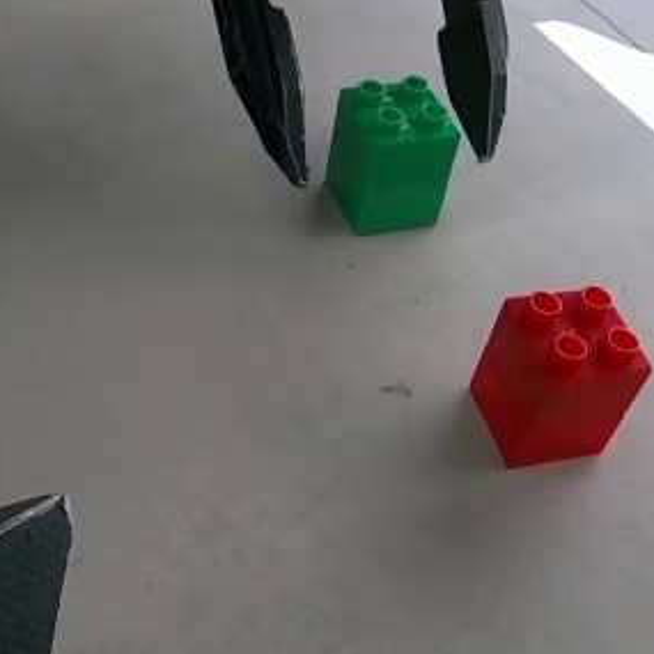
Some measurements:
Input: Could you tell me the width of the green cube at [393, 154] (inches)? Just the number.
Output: 1.5
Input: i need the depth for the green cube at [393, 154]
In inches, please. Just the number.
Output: 10.2
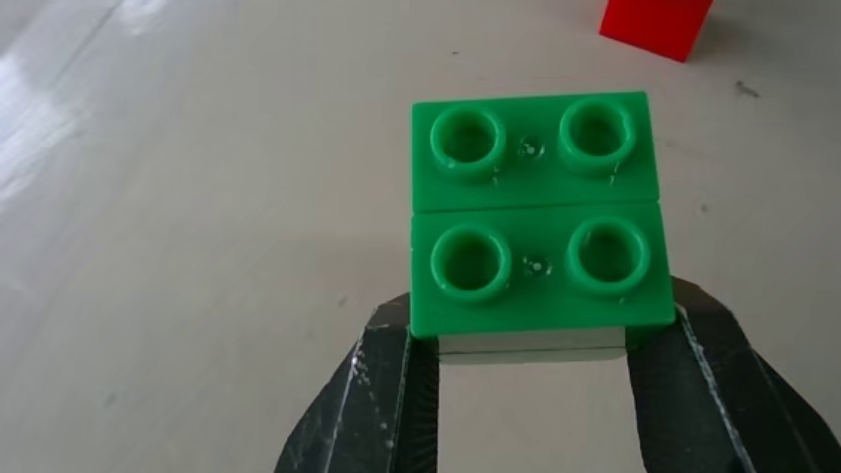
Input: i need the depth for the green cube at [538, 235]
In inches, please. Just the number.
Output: 3.1
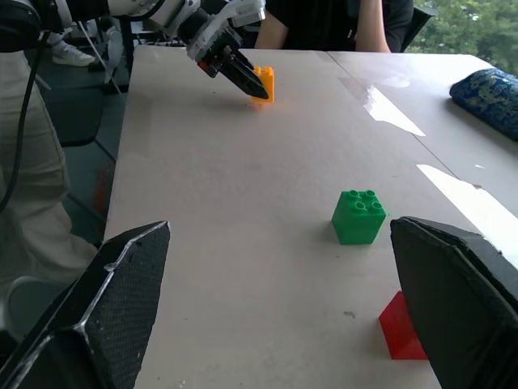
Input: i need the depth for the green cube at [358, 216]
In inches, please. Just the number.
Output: 9.6
